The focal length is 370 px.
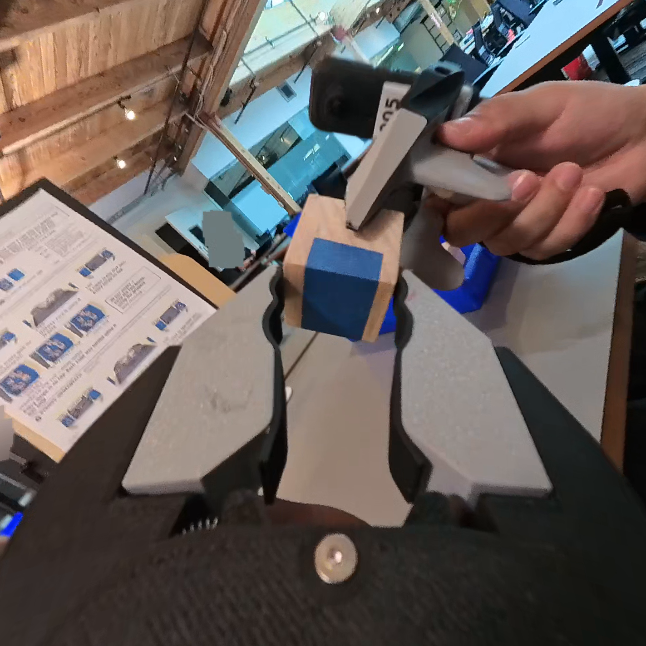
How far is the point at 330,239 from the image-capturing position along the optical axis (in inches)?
5.14

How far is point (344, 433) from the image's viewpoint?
1.529 ft

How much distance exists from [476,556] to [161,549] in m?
0.043

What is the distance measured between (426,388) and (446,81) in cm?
15.1

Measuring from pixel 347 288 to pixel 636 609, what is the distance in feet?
0.326

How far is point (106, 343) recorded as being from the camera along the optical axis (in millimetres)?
576

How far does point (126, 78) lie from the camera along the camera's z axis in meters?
4.303

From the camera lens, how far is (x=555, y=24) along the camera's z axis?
1669mm

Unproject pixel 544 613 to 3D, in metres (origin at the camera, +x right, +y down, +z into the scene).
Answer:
(0.027, 0.036, 0.046)

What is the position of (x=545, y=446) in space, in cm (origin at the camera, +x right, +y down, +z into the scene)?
(4.2, 2.3, 6.8)

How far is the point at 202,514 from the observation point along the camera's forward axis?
0.067 m

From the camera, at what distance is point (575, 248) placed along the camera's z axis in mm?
186

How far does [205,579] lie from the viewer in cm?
5.0

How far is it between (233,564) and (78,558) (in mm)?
24

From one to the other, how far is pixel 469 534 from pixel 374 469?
34.9 centimetres

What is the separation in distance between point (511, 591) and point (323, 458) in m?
0.434

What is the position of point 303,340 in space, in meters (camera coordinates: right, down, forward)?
(-0.042, 0.039, 0.867)

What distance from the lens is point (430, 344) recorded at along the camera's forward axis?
9.3 cm
